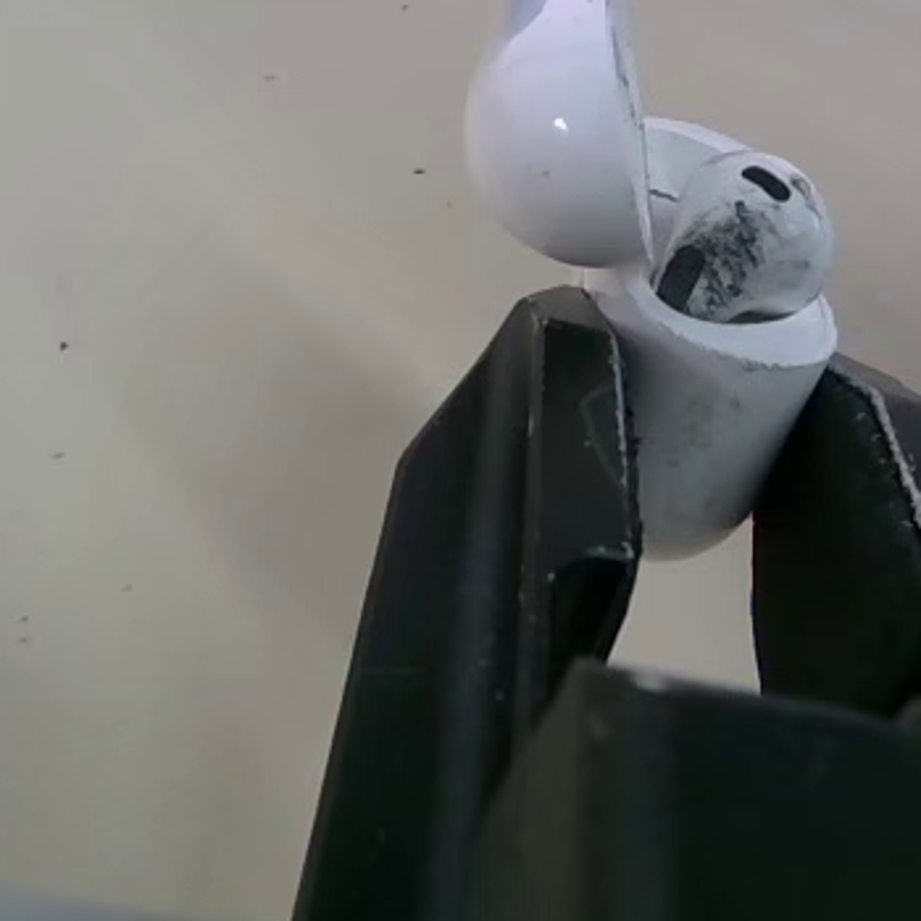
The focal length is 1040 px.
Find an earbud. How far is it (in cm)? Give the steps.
Location: (748, 248)
Edges: (673, 219), (830, 264)
Span in the image = √((830 − 673)² + (264 − 219)²) = 163 px
Physical span ≈ 1.3 cm
Distance = focal length × physical span ÷ span in the image = 1040 × 1.3 ÷ 163 = 8.3 cm
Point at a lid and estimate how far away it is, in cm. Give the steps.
Location: (556, 143)
Edges: (467, 119), (637, 98)
Span in the image = √((637 − 467)² + (119 − 98)²) = 171 px
Physical span ≈ 1.3 cm
Distance = focal length × physical span ÷ span in the image = 1040 × 1.3 ÷ 171 = 7.9 cm
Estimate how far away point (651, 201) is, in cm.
8.1
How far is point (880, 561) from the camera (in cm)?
6.9
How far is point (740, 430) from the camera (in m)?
0.079
